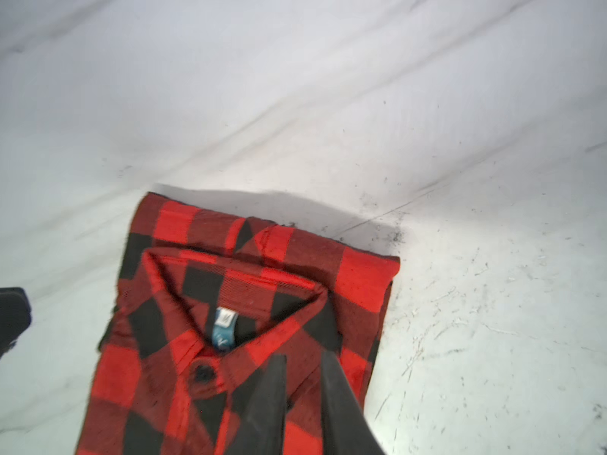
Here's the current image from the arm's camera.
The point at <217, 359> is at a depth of 18 centimetres.
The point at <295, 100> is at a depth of 24 centimetres.
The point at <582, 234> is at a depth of 18 centimetres.
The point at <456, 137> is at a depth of 20 centimetres.
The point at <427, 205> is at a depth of 20 centimetres.
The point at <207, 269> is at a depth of 19 centimetres.
